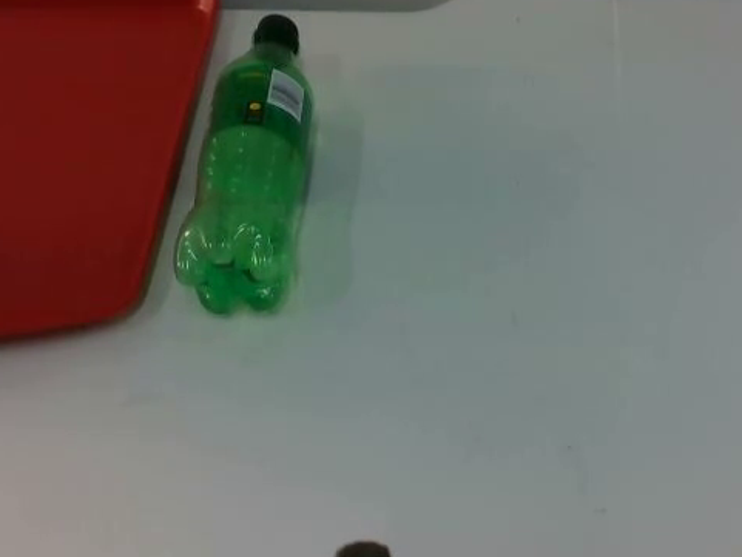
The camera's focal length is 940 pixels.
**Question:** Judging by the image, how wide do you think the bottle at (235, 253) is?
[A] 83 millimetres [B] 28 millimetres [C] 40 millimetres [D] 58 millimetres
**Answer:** D

